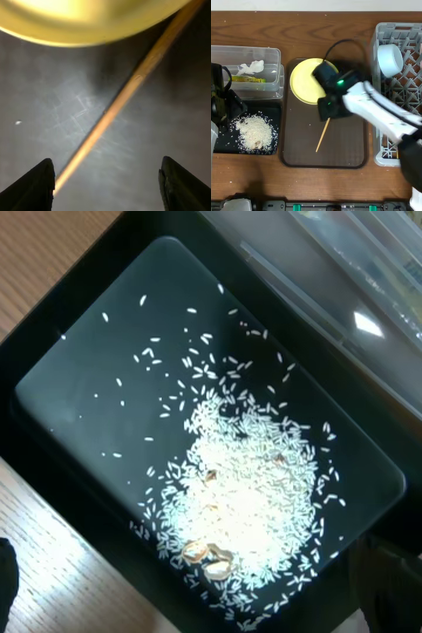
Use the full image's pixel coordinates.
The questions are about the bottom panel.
| remaining fingertip advance to the black tray at (37,375) | 185 mm |
| side offset from the fingertips to the black tray at (37,375) | 101 mm to the left |
